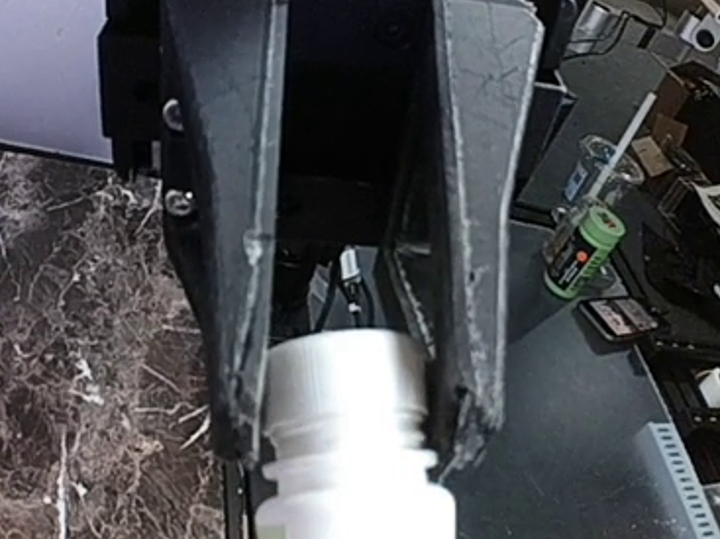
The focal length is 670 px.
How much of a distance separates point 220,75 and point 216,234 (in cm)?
2.7

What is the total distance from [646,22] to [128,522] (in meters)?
0.728

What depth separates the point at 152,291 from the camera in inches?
22.39

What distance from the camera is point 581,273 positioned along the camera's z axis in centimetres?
76.0

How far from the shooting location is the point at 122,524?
41.2 cm

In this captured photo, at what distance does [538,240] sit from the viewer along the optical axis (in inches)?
33.86

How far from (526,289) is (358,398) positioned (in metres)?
0.714

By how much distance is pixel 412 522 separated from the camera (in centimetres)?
8.1

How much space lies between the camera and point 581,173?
868 mm

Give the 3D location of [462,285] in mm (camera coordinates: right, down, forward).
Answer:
(14, 2, 91)

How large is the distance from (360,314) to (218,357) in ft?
1.742

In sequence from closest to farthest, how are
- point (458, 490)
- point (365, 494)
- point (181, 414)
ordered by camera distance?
1. point (365, 494)
2. point (181, 414)
3. point (458, 490)

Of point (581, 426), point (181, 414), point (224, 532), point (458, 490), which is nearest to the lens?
point (224, 532)

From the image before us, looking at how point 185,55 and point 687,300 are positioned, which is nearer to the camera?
point 185,55

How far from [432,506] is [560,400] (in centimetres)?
61.2

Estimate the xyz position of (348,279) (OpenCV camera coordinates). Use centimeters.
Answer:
(-1.1, 0.9, 63.4)

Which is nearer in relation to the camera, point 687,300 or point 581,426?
point 581,426

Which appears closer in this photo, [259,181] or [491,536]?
[259,181]

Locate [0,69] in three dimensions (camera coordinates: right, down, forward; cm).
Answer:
(-38.9, -21.5, 63.7)

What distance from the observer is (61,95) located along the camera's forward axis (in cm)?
67.3

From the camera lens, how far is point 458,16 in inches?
4.38

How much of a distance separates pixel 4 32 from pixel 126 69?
2.002ft

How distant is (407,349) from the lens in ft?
0.307
